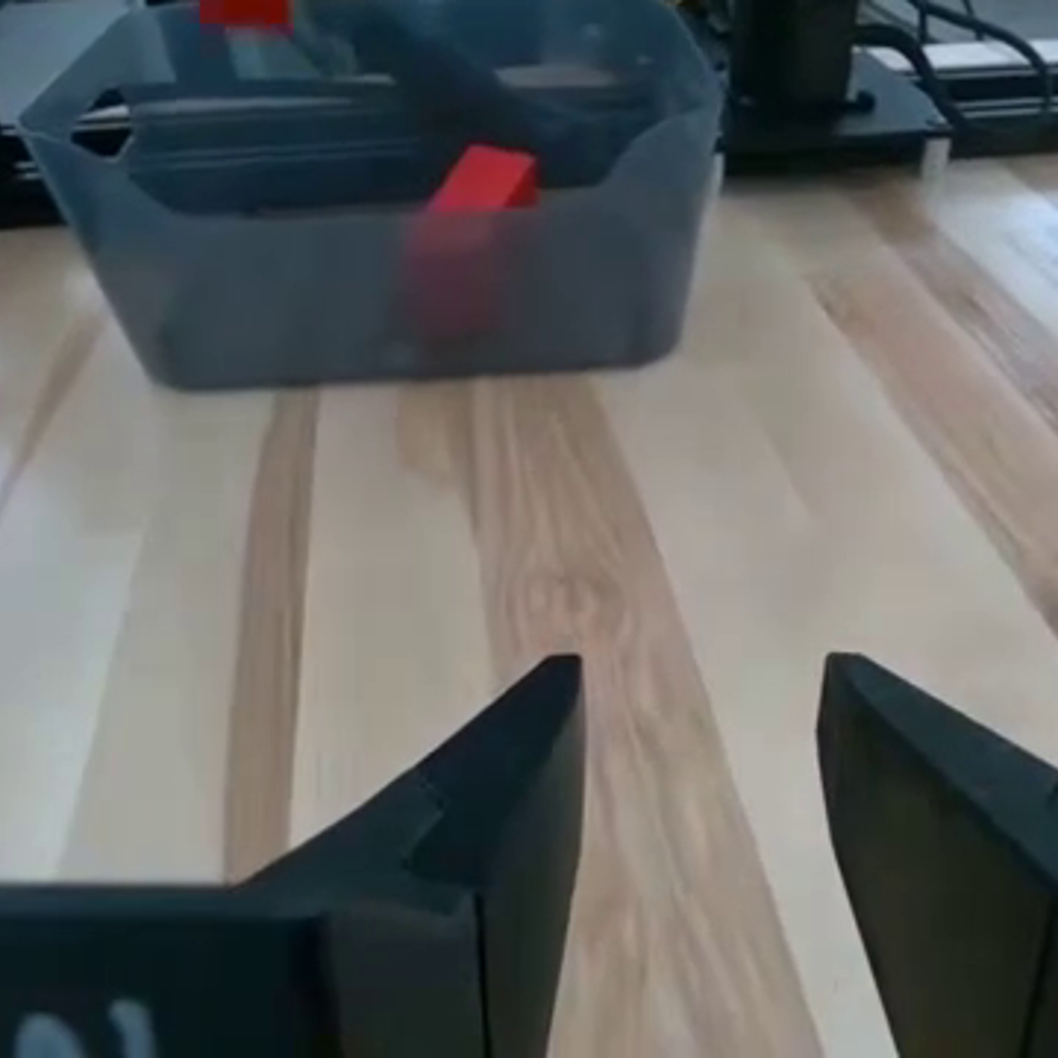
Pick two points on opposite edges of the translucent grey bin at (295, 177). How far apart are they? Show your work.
Actual span ≈ 18.3 cm
Opposite edges: (57, 203), (712, 175)
Apparent span = √((712 - 57)² + (203 - 175)²) = 656 px
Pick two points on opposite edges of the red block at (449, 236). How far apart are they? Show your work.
Actual span ≈ 2.5 cm
Opposite edges: (416, 226), (500, 253)
Apparent span = √((500 - 416)² + (253 - 226)²) = 88 px
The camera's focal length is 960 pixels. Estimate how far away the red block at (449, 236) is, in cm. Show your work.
Distance from the camera = focal length × actual span / apparent span = 960 × 2.5 / 88 = 27.3 cm
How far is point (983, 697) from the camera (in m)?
0.21
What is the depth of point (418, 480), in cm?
26.9
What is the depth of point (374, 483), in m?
0.27
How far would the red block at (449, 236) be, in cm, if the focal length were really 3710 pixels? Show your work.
Distance from the camera = focal length × actual span / apparent span = 3710 × 2.5 / 88 = 105.4 cm
